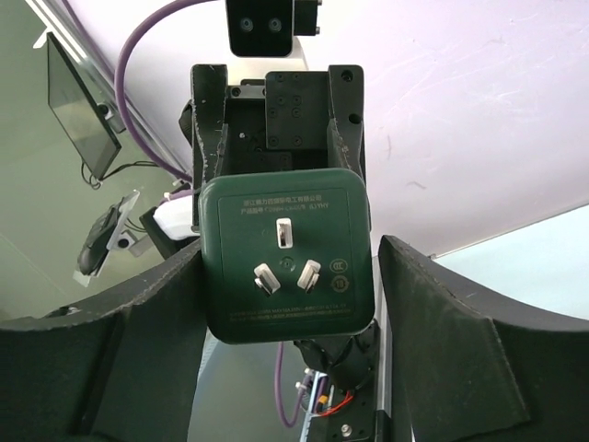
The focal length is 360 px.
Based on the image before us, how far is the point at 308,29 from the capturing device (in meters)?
0.236

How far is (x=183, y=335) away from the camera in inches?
4.01

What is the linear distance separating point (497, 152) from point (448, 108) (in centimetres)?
12.1

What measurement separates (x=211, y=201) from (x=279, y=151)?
0.128 metres

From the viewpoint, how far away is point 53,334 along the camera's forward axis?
2.07 inches

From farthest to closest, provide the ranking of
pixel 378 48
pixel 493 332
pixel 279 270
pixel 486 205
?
pixel 486 205 > pixel 378 48 > pixel 279 270 > pixel 493 332

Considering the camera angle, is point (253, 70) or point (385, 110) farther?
point (385, 110)

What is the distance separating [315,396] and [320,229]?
495 mm

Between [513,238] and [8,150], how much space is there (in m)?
1.514

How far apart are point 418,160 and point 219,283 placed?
2.052 feet

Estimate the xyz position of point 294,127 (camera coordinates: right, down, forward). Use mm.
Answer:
(-5, -58, 235)

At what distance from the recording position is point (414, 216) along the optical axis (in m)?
0.734

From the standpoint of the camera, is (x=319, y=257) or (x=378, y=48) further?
(x=378, y=48)

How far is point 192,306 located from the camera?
109mm

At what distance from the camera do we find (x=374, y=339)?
0.583m

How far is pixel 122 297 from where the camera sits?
0.084 metres

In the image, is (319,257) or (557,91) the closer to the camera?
(319,257)

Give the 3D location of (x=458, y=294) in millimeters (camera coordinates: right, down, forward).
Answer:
(36, 18, 82)

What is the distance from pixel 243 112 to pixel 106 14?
2.108 feet

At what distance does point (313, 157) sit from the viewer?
242 millimetres

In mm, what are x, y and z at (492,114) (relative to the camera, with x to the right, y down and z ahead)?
(325, -172, 610)

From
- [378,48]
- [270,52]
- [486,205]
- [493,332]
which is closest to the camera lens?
[493,332]

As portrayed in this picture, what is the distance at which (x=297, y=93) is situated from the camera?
0.235 metres
